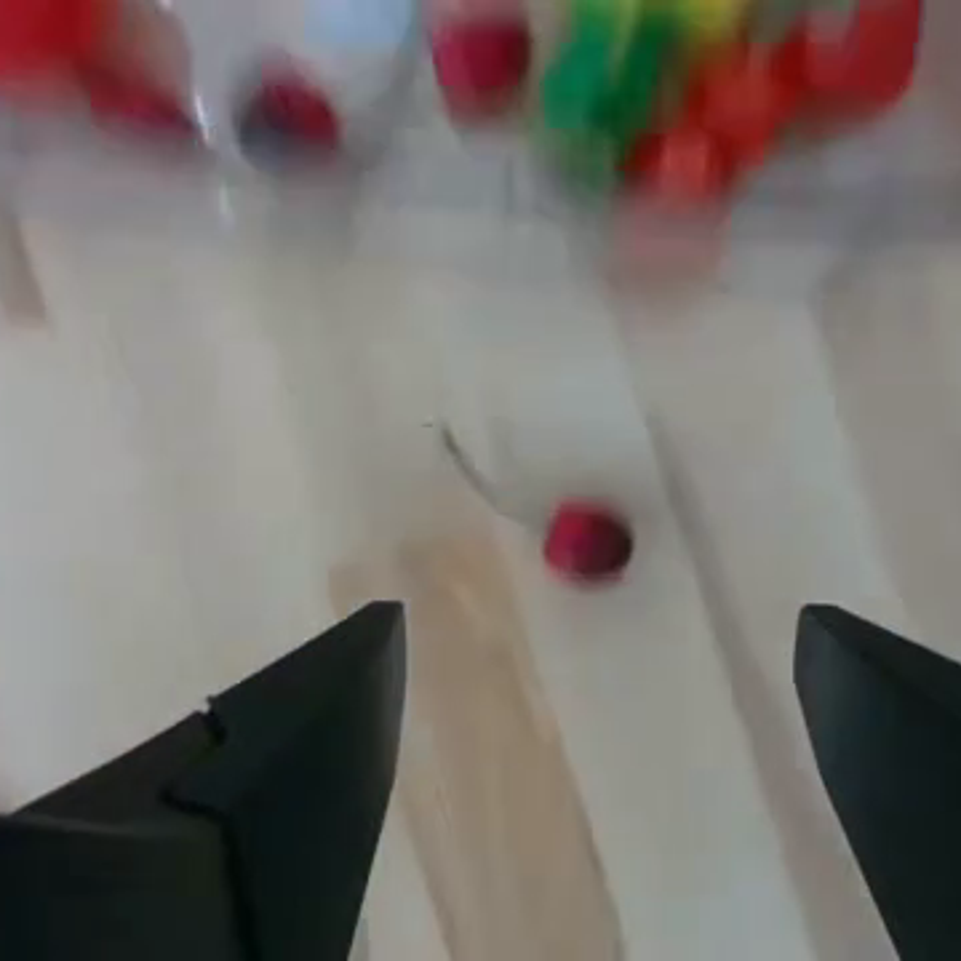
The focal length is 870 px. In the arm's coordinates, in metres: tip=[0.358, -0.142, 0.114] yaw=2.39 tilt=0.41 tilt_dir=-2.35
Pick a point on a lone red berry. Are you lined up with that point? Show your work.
Lone red berry: pixel (588, 543)
Going straight down, the gripper lands at: (563, 595)
Error right in the picture ≈ 0.005 m
Error up in the picture ≈ 0.013 m
Picture right, in the arm's axes = (cos(yaw), sin(yaw)) = (cos(2.39), sin(2.39)) = (-0.731, 0.683)
Picture up, in the arm's axes = (-sin(yaw), cos(yaw)) = (-0.683, -0.731)
Move = error right * picture right + error up * picture up = 0.005 * (-0.731, 0.683) + 0.013 * (-0.683, -0.731) = (-0.013, -0.006) m
Goal = tip + move = (0.358, -0.142) + (-0.013, -0.006) = (0.345, -0.148) m
Length of the move = sqrt((-0.013)^2 + (-0.006)^2) = 0.014 m
Lined up (within 0.02 m)? 0.014 < 0.02, so yes
